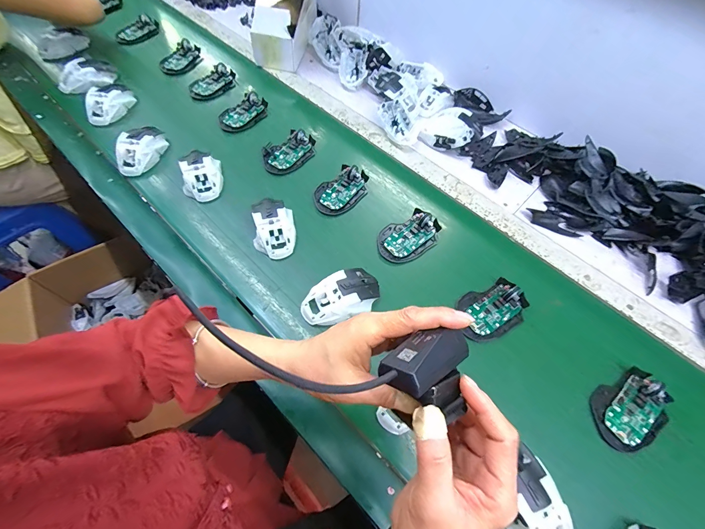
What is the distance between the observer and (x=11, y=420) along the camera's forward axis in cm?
19.4

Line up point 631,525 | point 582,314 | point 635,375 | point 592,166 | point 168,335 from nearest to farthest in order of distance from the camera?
point 168,335, point 631,525, point 635,375, point 582,314, point 592,166

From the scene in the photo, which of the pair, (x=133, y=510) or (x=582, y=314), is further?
(x=582, y=314)

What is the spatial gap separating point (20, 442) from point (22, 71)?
35.41 inches

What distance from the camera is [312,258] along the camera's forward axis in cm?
50.4

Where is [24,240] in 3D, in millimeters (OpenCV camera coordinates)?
(-1145, -83, 1110)

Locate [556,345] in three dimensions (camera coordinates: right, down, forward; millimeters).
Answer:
(294, 117, 458)

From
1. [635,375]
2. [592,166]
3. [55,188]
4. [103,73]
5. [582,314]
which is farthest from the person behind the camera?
[55,188]

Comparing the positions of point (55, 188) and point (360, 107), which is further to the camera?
point (55, 188)

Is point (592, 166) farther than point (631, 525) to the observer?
Yes

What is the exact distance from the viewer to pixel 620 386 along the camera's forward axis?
42.9 centimetres

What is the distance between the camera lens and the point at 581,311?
48.9 cm

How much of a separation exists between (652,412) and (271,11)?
3.229 ft

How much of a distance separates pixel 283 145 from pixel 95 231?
38.66 inches

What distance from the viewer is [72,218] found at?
1067 mm

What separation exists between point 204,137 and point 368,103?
0.37 meters

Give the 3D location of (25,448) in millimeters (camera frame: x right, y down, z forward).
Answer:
(-202, 114, 196)

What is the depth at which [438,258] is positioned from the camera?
0.52 m

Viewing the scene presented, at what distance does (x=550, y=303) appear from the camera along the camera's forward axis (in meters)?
0.49

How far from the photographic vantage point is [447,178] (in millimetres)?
614

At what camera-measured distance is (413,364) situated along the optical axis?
20.5cm

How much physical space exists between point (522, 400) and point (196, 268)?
0.50 meters

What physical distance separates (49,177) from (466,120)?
1059 mm
